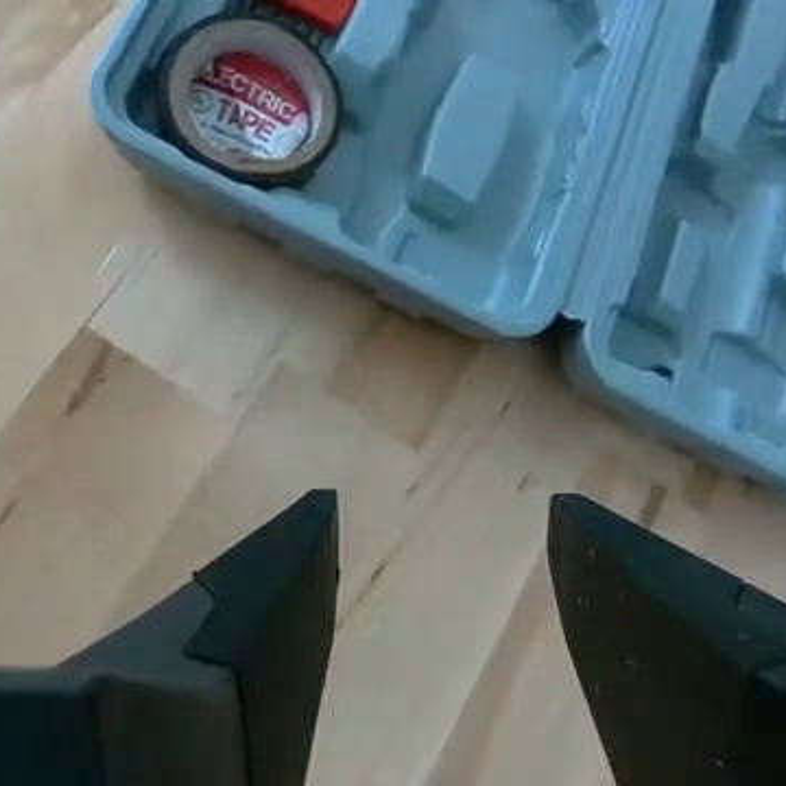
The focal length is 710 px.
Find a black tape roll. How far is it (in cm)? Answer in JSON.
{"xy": [271, 171], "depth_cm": 16.7}
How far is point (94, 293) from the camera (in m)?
0.17
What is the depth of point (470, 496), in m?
0.19
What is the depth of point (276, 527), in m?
0.09
